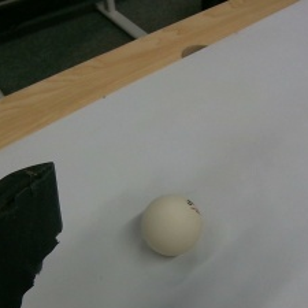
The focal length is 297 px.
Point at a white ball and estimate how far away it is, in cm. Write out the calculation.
Location: (171, 225)
Edge pixels: (171, 194), (171, 256)
Apparent size = 256 - 194 = 62 px
Real size: about 3.9 cm
Distance from the camera = focal length * real size / apparent size = 297 * 3.9 / 62 = 18.7 cm
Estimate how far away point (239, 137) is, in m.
0.271
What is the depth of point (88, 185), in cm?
23.6
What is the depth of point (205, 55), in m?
0.349
